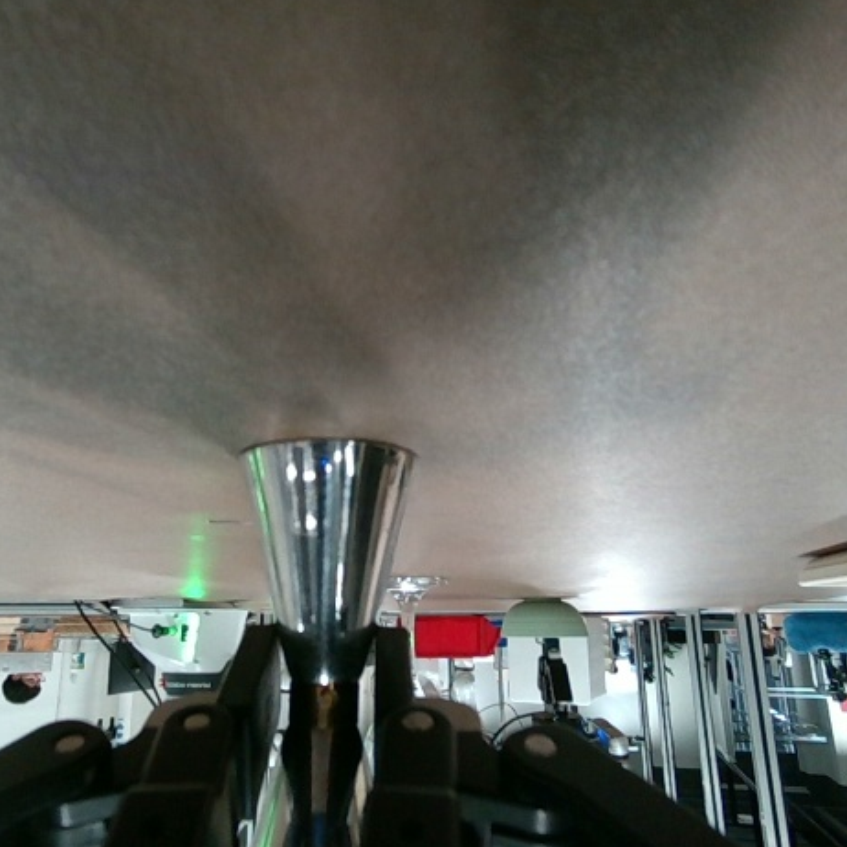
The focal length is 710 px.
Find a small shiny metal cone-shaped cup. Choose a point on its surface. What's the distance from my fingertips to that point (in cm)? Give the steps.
Where the fingertips would meet: at (324, 694), depth ≈ 16.4 cm
Small shiny metal cone-shaped cup: at (329, 495), depth ≈ 14.1 cm
Forward = object depth - fingertip depth = 14.1 - 16.4 = -2.3 cm
Right of the fingertips ≈ 0.2 cm
Down from the fingertips ≈ -4.8 cm
Total distance = √(forward² + right² + down²) = √((-2.3)² + 0.2² + (-4.8)²) = 5.3 cm
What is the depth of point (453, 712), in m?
0.129
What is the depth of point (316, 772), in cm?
14.2
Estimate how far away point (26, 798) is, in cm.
9.8
